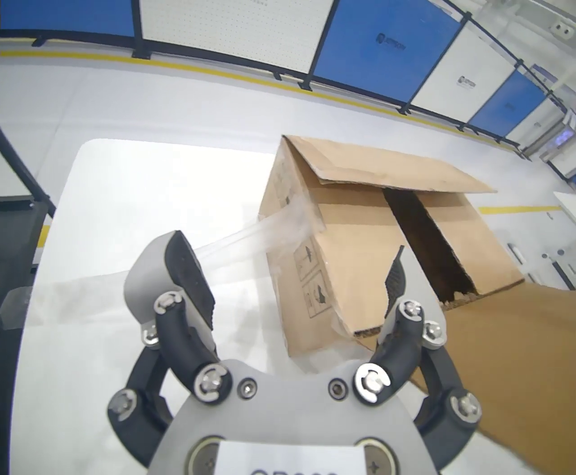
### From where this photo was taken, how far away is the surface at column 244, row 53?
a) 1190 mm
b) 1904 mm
b) 1904 mm

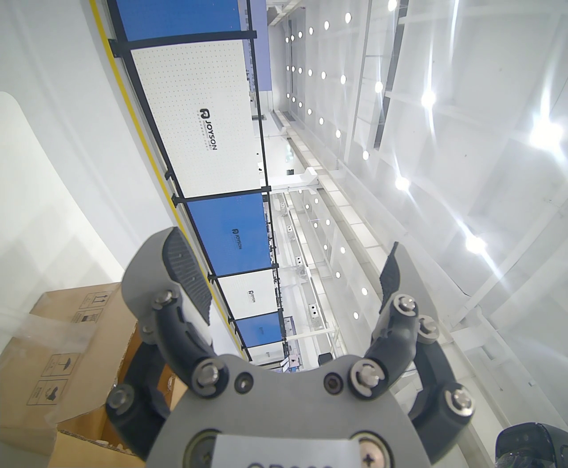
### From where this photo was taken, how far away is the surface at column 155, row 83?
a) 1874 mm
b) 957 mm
a) 1874 mm

